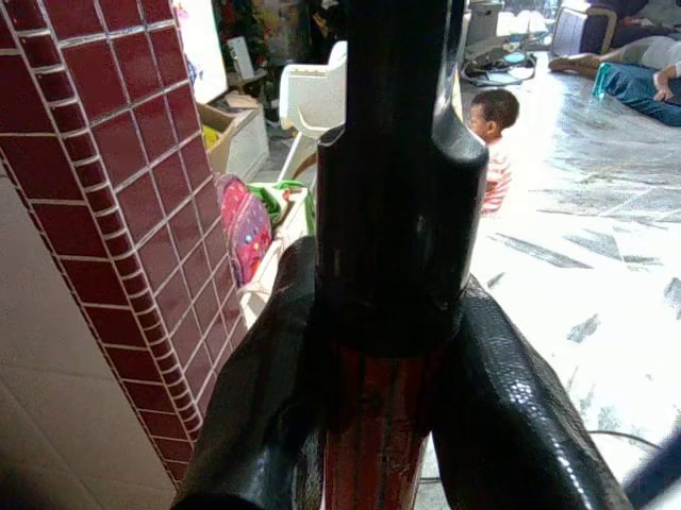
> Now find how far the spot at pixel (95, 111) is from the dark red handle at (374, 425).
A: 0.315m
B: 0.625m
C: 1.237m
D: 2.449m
A
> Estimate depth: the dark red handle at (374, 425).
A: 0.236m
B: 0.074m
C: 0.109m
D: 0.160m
B
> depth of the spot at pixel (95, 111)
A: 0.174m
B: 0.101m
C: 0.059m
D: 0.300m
D
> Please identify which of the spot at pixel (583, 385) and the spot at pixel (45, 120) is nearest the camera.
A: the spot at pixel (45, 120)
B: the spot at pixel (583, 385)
A
